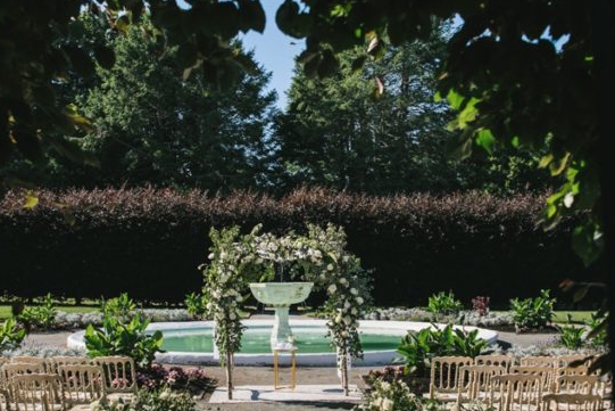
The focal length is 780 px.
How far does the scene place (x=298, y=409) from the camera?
1038 centimetres

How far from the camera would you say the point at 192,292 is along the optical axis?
883 inches

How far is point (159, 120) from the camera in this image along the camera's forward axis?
4051cm

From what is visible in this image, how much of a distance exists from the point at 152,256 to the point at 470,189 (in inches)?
845

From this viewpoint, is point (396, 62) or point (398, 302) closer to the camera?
point (398, 302)

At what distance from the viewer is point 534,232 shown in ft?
75.6

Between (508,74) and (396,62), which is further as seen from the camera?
(396,62)

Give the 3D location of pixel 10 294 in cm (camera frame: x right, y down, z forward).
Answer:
(-883, 263, 2310)

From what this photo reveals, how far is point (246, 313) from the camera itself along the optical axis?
1115cm

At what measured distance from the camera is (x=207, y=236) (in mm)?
22788

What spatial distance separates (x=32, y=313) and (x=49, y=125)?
638 inches

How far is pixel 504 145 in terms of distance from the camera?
334 centimetres

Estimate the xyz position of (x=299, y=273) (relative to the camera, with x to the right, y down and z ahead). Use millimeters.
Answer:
(-219, 1787, 20681)

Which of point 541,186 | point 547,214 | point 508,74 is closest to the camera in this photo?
point 508,74

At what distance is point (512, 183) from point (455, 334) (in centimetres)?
2920

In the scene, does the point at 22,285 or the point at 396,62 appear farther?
the point at 396,62

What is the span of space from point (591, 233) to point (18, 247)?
21.7 m

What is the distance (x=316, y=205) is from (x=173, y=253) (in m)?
4.52

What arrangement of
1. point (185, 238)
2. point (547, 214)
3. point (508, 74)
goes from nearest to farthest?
point (508, 74)
point (547, 214)
point (185, 238)

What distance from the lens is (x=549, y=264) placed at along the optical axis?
2361 cm

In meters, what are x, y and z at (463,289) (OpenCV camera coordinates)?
(4.63, 2.49, 23.55)

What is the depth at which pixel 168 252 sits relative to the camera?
22.7m

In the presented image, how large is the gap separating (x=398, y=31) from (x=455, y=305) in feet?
54.6
